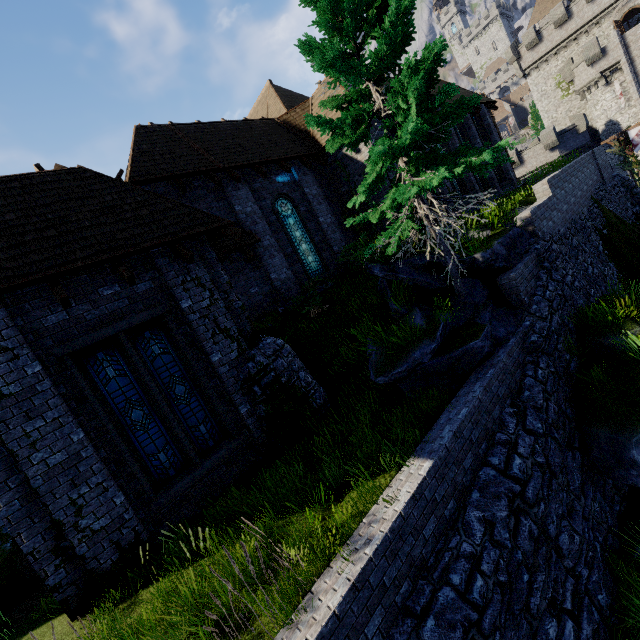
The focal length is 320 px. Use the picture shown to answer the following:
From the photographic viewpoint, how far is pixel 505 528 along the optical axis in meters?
5.27

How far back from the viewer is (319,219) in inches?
592

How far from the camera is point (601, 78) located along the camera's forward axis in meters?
34.8

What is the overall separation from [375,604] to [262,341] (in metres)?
6.21

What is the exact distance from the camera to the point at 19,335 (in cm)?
595

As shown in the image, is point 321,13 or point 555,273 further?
point 555,273

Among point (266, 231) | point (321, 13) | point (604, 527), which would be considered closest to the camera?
point (604, 527)

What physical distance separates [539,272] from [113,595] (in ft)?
42.8

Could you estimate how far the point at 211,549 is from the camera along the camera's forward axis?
5379mm

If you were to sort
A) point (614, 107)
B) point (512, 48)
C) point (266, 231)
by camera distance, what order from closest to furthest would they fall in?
1. point (266, 231)
2. point (614, 107)
3. point (512, 48)

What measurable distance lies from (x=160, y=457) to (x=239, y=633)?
3971 millimetres

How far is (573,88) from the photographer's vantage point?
128 feet

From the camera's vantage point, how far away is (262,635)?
4062 mm

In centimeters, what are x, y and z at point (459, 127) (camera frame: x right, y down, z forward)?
(838, -1156, 1922)

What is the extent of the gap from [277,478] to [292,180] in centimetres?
1270

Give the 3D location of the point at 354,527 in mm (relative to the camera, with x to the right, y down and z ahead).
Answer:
(531, 3197, 4930)

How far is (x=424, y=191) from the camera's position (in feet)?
24.9

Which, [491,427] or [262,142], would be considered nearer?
[491,427]

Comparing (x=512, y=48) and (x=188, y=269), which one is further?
(x=512, y=48)

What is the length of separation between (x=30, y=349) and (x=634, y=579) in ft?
38.8

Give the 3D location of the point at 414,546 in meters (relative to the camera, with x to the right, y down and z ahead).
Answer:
(1.40, 3.36, 4.74)

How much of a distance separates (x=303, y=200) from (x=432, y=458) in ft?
41.6

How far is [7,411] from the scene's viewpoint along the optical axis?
18.5 feet
